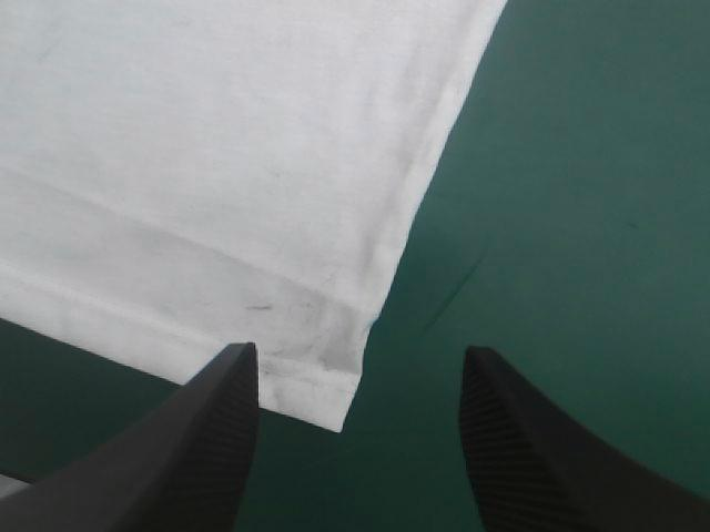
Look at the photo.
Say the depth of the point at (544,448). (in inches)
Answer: 3.1
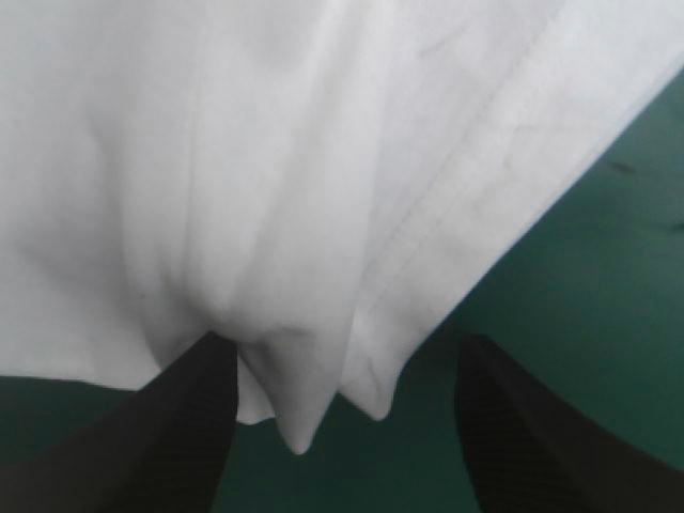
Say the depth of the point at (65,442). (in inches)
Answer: 3.0
